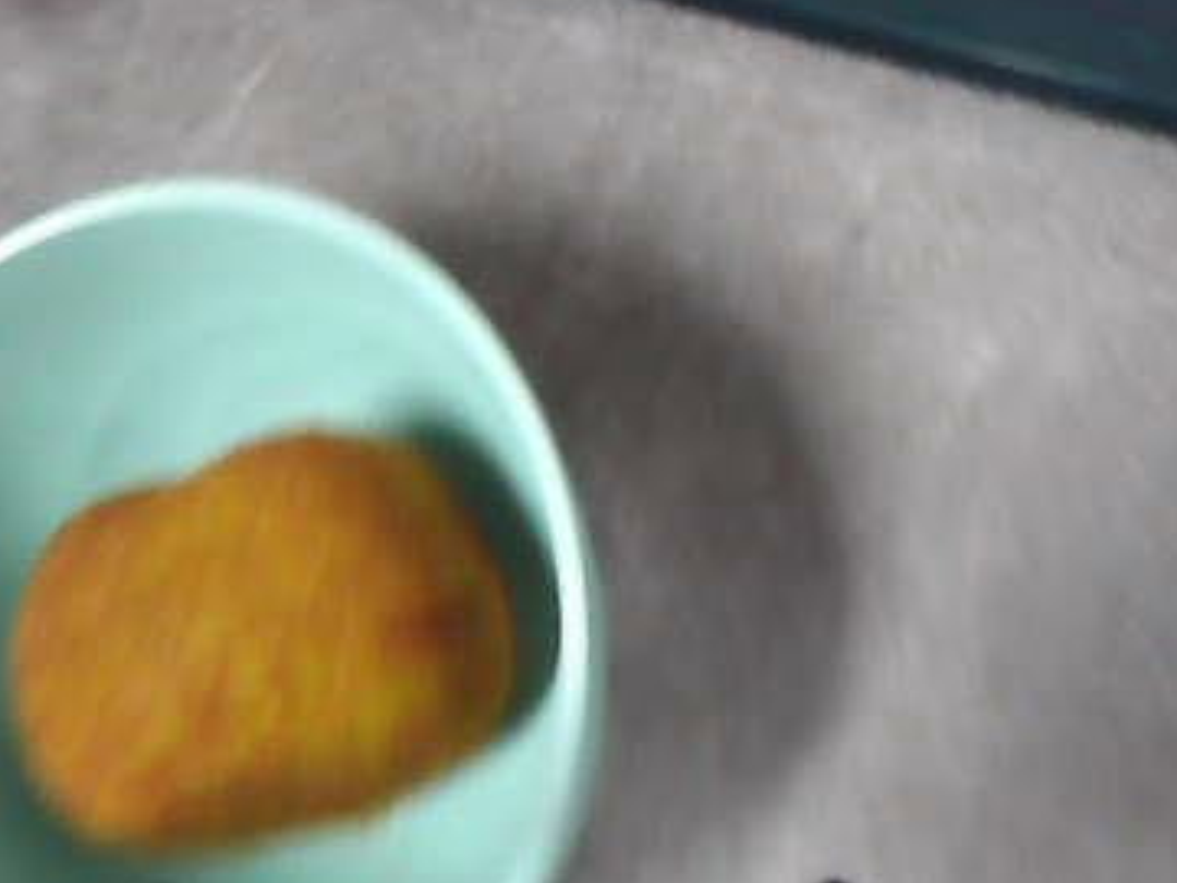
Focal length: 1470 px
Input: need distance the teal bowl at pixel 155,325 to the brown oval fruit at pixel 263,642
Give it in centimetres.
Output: 5.6 cm
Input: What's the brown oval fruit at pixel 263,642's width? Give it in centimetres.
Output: 4.8 cm
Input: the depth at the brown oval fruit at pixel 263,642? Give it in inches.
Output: 7.2 in
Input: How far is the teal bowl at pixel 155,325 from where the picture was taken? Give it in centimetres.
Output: 21.1 cm
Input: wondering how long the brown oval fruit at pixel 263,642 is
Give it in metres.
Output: 0.067 m
